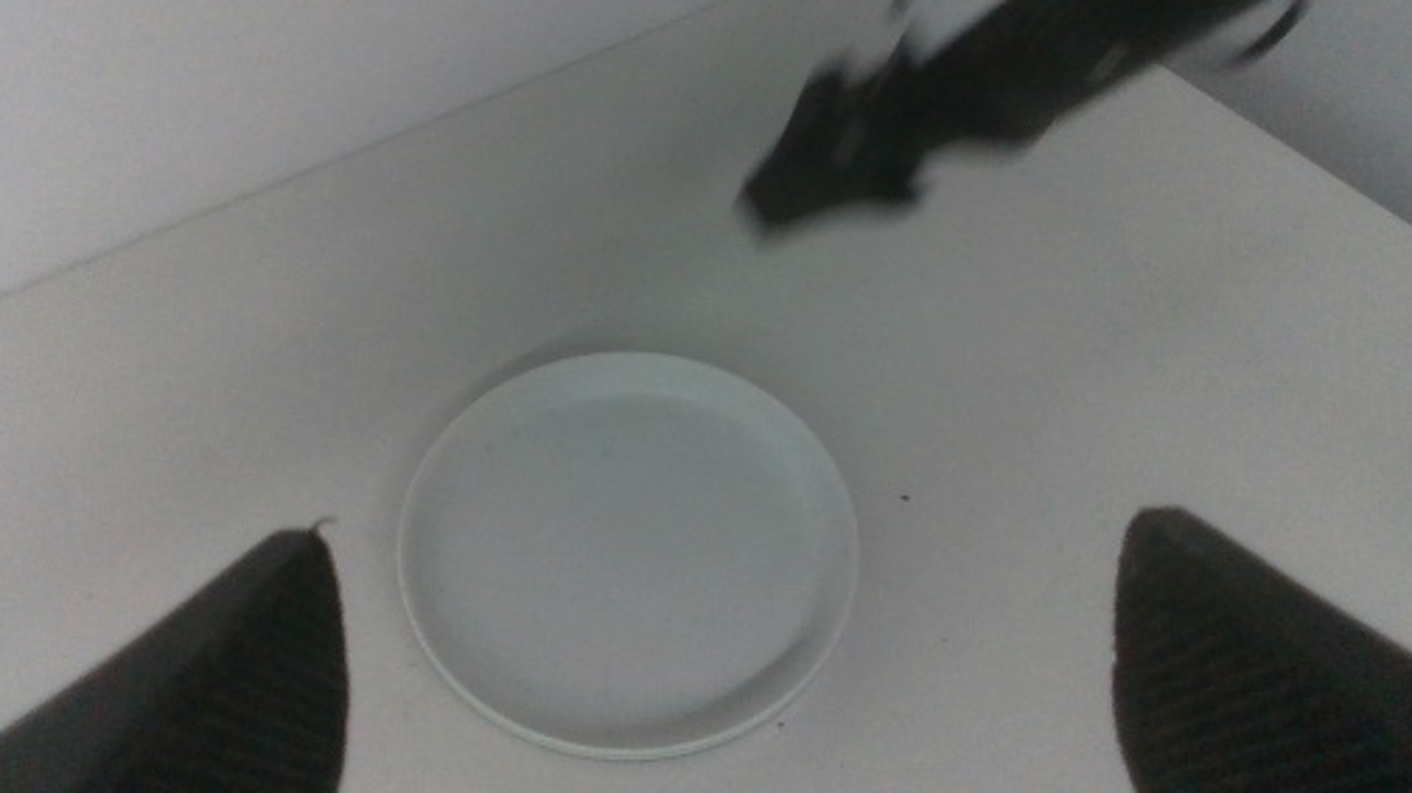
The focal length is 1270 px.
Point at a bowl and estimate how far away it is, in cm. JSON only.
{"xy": [628, 542], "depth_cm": 54.8}
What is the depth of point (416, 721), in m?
0.490
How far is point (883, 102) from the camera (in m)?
0.393
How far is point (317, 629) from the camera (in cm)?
11.1
